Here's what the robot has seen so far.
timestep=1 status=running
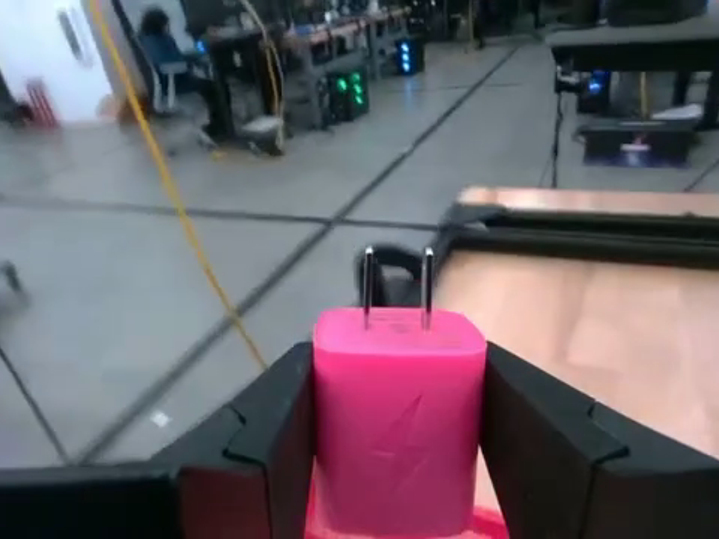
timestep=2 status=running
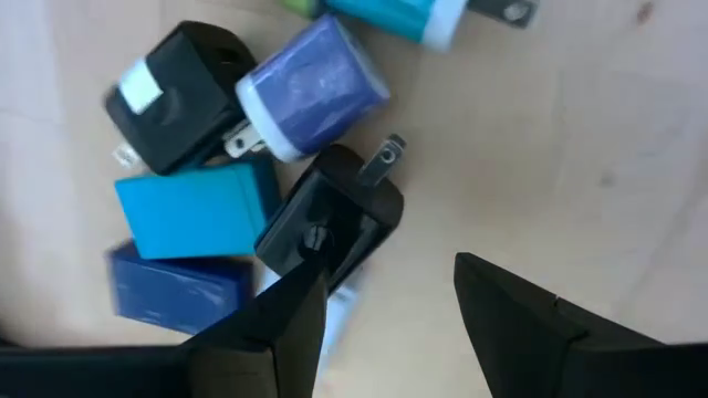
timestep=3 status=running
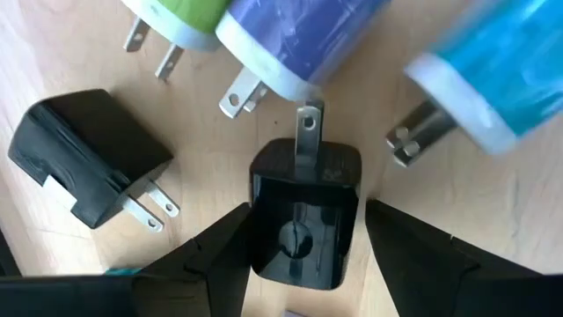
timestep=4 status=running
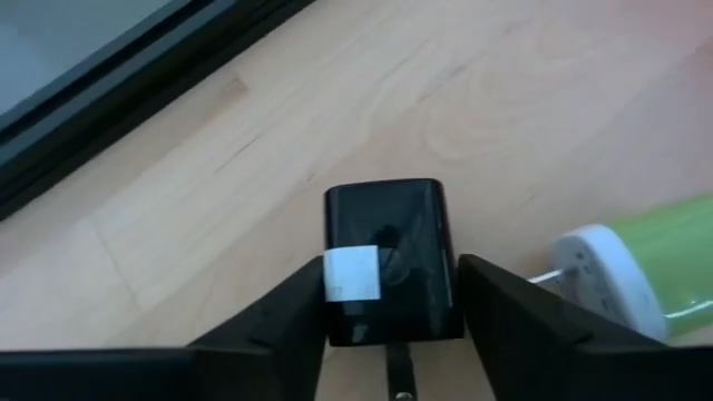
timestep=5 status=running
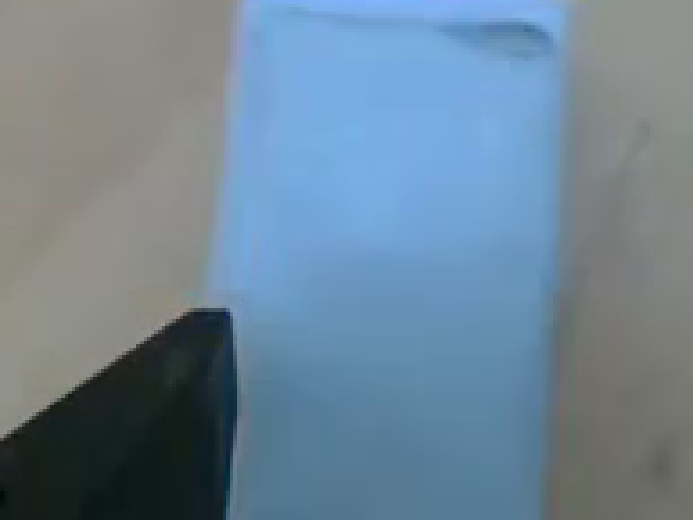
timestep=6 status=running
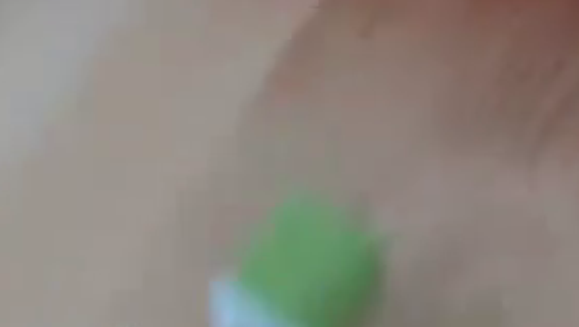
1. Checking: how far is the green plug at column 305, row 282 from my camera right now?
0.6 feet
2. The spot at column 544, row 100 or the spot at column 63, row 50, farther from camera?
the spot at column 63, row 50
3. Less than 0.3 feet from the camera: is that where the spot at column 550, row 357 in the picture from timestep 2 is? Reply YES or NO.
YES
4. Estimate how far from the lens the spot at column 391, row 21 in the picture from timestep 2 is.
0.3 feet
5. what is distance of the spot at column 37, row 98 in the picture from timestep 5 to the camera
0.5 feet
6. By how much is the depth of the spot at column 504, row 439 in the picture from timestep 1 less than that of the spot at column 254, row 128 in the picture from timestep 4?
0.2 feet
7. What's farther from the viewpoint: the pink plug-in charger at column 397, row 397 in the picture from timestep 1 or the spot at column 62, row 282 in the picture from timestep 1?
the spot at column 62, row 282 in the picture from timestep 1
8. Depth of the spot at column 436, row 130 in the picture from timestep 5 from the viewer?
0.4 feet
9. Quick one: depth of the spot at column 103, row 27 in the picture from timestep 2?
0.5 feet
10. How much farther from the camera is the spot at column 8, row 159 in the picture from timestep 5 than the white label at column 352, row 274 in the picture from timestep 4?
0.2 feet
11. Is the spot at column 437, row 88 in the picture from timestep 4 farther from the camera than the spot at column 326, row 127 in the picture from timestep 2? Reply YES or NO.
YES
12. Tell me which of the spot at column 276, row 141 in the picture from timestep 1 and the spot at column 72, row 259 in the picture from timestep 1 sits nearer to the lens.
the spot at column 72, row 259 in the picture from timestep 1
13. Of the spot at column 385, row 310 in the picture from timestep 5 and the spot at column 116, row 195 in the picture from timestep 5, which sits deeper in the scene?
the spot at column 116, row 195 in the picture from timestep 5
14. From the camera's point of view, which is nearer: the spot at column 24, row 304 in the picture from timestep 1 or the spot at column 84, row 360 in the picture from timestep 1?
the spot at column 84, row 360 in the picture from timestep 1
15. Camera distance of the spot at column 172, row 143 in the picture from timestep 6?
0.7 feet
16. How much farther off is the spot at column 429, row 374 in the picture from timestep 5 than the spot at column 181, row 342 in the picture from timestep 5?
0.1 feet
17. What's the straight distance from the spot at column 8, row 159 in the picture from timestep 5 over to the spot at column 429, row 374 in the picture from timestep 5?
0.2 feet
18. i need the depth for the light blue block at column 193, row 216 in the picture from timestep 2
0.5 feet
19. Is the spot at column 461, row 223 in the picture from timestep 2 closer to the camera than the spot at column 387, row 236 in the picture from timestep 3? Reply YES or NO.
NO
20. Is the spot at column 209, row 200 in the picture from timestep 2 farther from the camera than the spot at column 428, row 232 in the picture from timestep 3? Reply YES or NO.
YES
